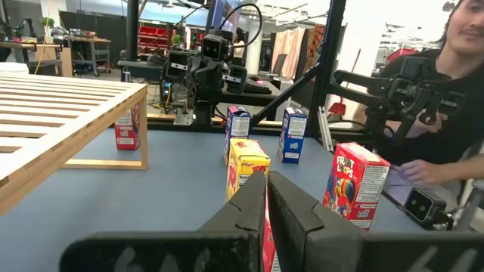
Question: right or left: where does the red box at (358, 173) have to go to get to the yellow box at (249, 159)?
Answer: left

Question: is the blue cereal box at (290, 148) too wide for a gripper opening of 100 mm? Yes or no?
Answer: no

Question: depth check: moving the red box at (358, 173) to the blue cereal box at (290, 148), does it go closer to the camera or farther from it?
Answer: farther

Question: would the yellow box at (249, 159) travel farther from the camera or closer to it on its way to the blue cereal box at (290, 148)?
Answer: farther

